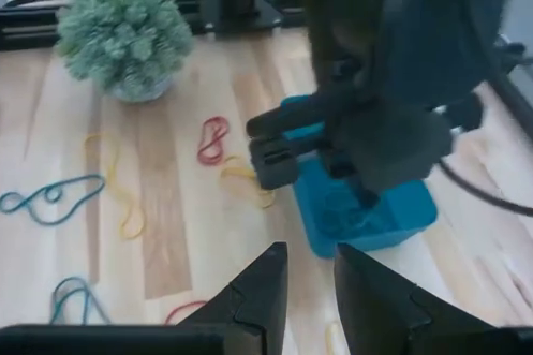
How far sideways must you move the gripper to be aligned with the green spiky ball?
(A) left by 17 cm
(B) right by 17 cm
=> (A)
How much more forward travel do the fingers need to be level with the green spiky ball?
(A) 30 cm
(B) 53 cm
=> (A)
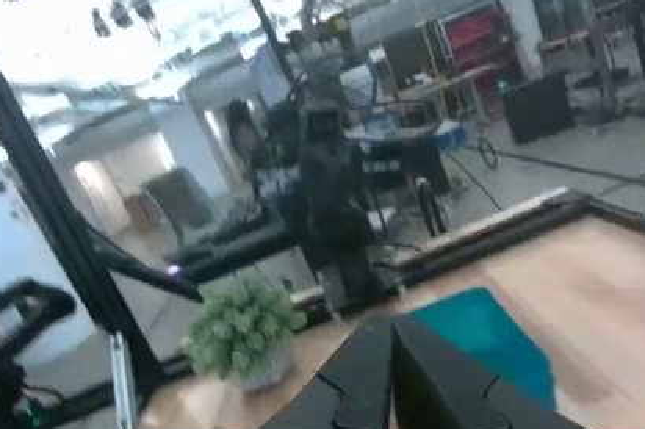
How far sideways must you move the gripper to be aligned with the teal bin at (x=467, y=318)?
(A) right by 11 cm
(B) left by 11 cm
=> (A)
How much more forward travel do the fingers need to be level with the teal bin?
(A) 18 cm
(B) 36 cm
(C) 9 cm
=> (B)
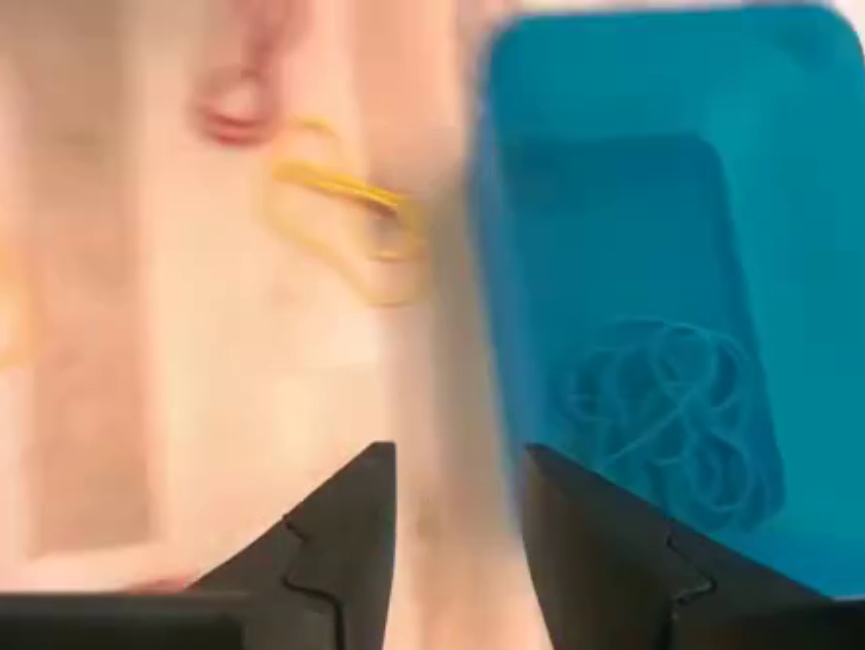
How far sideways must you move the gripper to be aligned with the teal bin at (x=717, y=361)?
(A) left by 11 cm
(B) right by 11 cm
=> (B)
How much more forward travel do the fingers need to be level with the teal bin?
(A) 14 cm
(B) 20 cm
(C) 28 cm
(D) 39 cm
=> (A)
